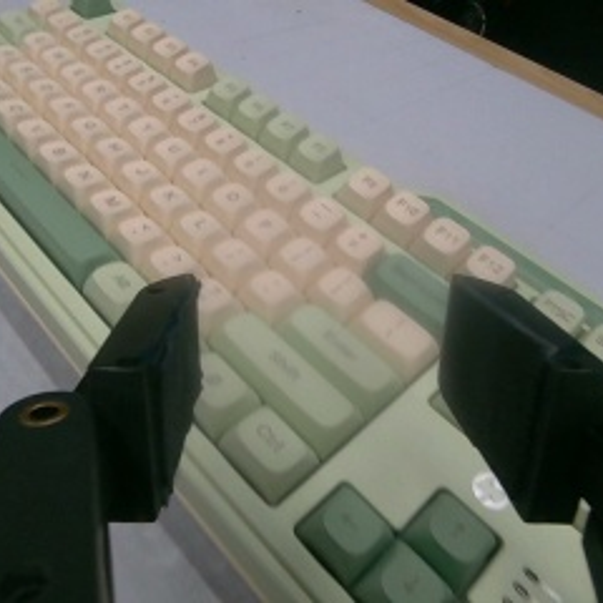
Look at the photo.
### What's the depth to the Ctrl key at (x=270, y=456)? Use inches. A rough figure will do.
6

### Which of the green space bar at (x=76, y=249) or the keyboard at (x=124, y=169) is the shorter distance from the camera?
green space bar

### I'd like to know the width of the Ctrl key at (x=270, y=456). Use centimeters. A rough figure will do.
2

